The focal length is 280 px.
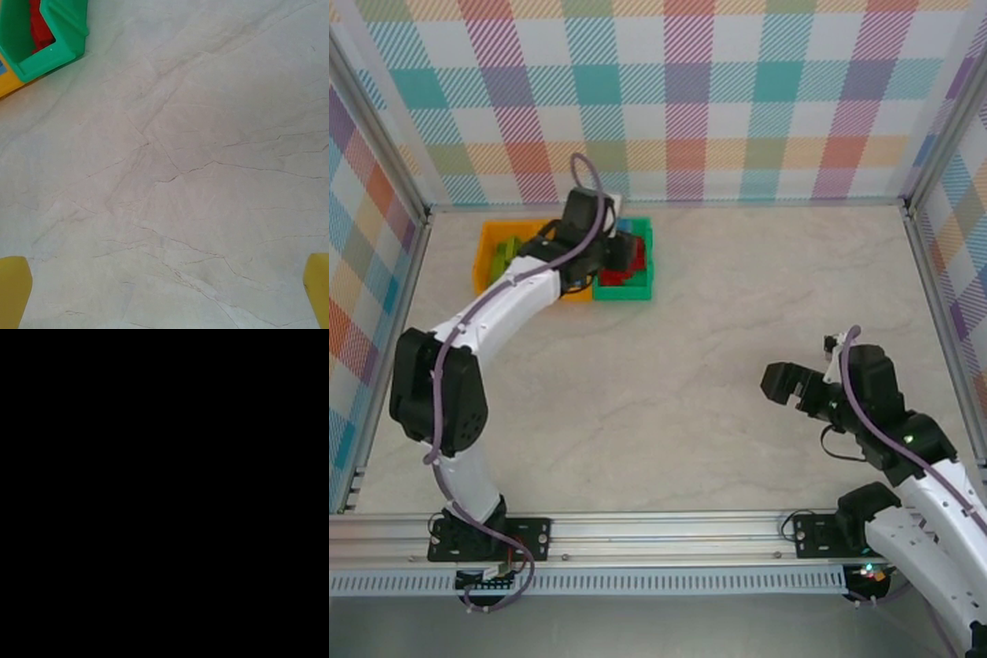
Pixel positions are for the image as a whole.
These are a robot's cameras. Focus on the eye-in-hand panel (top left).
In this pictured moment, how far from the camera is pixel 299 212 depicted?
21.2 centimetres

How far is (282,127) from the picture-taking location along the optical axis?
0.231 metres

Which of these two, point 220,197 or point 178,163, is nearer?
point 220,197

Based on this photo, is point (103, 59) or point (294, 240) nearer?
point (294, 240)

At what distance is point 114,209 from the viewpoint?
31.5 cm

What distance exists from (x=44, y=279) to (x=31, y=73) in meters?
0.302

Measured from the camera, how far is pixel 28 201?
16.25 inches

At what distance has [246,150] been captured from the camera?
24.4 centimetres

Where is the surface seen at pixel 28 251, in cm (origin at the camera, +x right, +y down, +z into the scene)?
(-19.4, 12.5, 38.8)

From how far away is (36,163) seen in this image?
0.423 m

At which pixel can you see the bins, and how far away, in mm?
(26, 53), 437 mm

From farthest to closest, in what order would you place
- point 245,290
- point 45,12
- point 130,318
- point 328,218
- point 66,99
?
point 66,99, point 45,12, point 130,318, point 245,290, point 328,218

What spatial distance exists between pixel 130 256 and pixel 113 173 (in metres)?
0.098

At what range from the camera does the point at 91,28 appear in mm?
413

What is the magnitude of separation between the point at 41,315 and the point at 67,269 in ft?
0.243

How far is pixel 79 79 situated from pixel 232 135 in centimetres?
26.1

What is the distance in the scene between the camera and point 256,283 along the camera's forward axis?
0.716 feet

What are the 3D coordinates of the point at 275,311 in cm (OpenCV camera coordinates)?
(8.4, 11.1, 20.7)
